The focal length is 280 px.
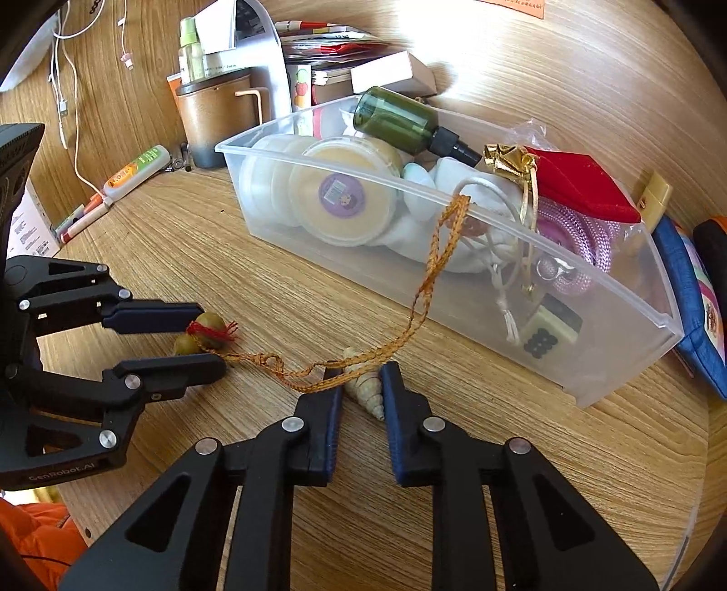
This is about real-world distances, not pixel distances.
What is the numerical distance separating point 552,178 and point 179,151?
0.444m

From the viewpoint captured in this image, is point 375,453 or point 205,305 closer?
point 375,453

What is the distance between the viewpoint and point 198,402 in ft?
0.384

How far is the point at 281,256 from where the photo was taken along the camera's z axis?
18.1 centimetres

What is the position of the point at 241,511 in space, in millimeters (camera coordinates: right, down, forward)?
(-26, 46, 45)

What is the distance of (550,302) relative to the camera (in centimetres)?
9.2

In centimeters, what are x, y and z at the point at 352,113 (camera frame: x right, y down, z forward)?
(-0.6, -18.2, 22.8)

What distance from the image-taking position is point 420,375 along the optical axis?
130mm

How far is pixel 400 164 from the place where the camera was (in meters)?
0.172

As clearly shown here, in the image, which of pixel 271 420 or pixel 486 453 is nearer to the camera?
pixel 486 453

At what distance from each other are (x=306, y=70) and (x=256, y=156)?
190 mm

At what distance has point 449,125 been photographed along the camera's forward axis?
7.61 inches

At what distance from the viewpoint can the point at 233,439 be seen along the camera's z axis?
108mm

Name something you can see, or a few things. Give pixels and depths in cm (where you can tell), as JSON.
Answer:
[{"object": "pale spiral seashell", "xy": [369, 393], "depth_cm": 11.0}, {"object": "cord", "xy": [427, 291]}, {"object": "red pouch", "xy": [580, 184], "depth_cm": 10.5}, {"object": "green bottle", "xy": [395, 120], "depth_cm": 16.5}, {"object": "bin", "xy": [591, 354], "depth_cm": 9.2}, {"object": "gourd", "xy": [210, 324], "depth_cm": 12.7}]

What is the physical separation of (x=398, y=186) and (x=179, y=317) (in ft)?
0.410

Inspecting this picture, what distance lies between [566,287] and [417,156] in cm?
14.4

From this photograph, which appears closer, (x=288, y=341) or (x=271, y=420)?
(x=271, y=420)

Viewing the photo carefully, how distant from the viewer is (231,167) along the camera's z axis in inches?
5.73
